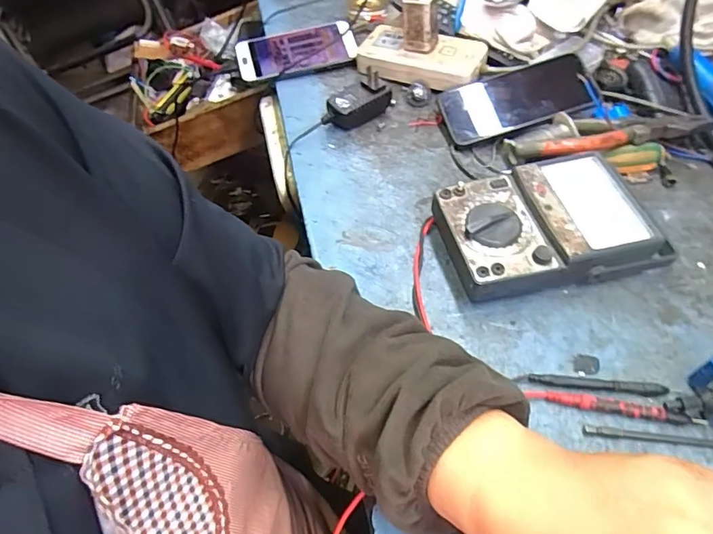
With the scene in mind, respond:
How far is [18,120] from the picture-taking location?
0.21m

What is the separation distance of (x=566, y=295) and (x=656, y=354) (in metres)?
0.08

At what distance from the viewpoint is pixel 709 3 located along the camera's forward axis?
593 mm

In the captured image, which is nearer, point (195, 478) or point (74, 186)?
point (74, 186)

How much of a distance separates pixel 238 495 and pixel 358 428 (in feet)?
0.26

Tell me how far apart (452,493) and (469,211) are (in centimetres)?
25.8

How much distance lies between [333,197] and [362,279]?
0.11 metres

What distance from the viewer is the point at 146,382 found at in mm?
235

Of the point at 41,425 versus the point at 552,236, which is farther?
the point at 552,236

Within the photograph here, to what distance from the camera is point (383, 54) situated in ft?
2.03

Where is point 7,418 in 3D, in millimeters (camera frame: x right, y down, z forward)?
(-126, 55, 181)

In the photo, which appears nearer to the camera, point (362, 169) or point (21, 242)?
point (21, 242)

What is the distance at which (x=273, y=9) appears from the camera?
2.468 ft

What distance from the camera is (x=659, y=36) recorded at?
647 millimetres

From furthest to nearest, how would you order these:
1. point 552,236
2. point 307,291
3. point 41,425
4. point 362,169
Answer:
point 362,169
point 552,236
point 307,291
point 41,425

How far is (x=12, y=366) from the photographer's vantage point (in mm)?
182

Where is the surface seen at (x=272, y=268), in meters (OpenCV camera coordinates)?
(-0.059, 0.001, 0.353)

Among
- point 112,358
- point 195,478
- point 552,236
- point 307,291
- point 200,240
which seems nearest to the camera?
point 112,358

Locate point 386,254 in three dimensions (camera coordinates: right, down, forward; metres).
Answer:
(0.028, -0.012, 0.470)

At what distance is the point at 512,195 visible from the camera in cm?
45.8

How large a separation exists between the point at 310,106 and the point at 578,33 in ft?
1.09

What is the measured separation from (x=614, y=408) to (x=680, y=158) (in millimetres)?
313

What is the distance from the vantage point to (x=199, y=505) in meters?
0.26
